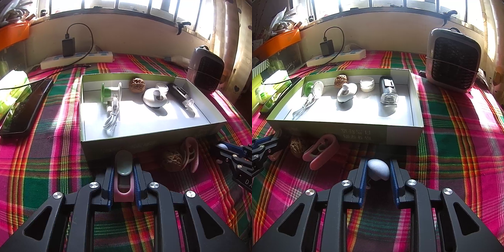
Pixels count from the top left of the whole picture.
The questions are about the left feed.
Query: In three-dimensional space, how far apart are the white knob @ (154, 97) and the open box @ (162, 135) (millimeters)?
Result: about 95 mm
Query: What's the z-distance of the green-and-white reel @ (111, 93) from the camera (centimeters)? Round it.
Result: about 18 cm
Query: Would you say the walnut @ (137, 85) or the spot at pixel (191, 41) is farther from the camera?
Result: the spot at pixel (191, 41)
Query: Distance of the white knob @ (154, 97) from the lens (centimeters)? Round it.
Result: about 20 cm
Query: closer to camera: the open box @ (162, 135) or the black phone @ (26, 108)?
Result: the open box
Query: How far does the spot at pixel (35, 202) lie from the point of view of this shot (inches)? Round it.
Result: about 3 in
